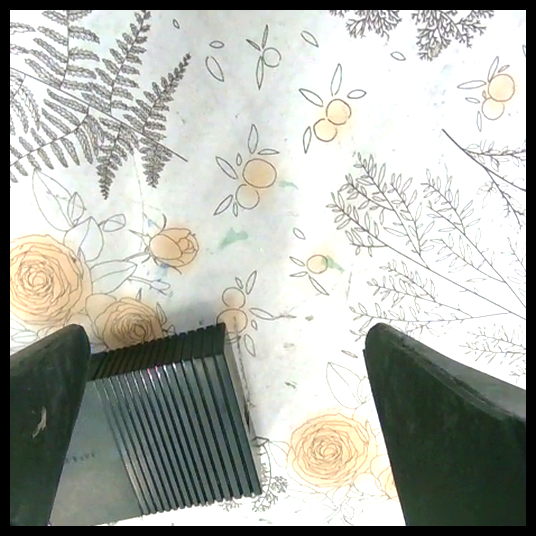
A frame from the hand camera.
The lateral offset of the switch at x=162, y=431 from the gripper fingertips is 24 millimetres left.
